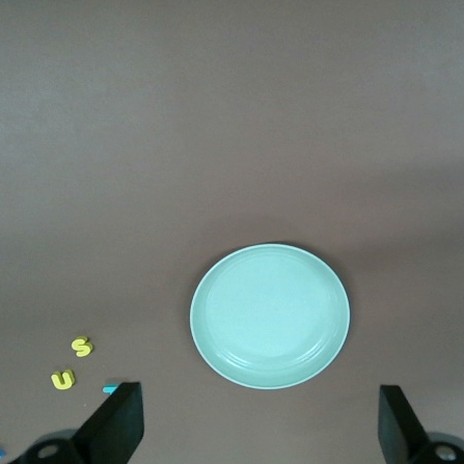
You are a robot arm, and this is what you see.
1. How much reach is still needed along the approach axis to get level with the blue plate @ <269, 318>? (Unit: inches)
13.9
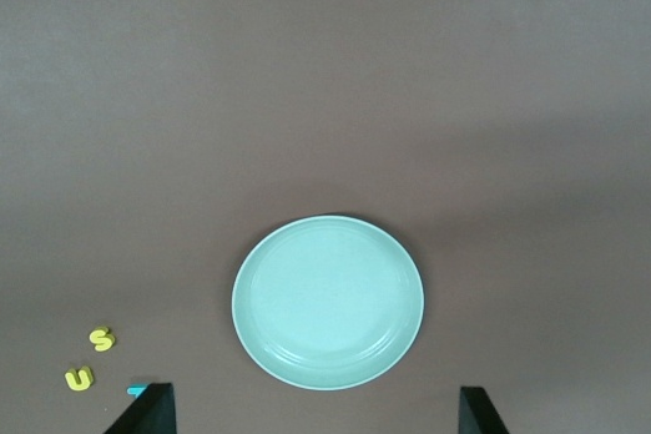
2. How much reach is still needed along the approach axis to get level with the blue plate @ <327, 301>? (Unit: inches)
13.8
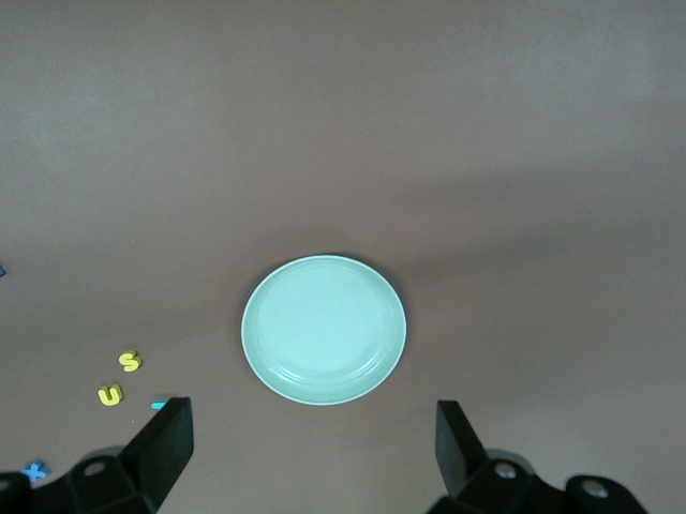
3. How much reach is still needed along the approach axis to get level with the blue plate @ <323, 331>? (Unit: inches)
13.9
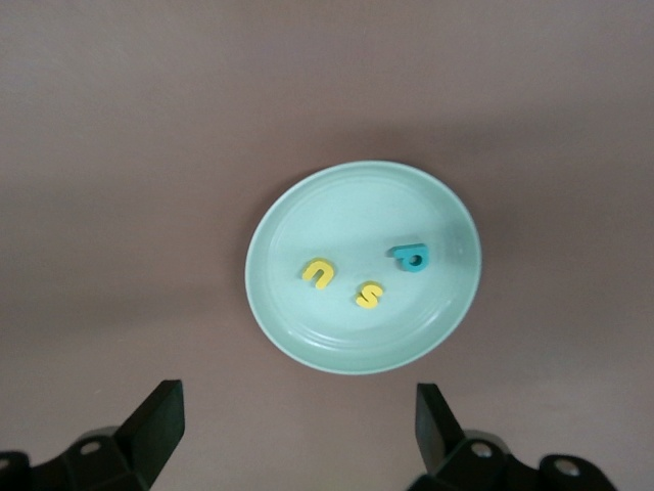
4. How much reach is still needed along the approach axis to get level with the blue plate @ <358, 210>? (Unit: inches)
6.9
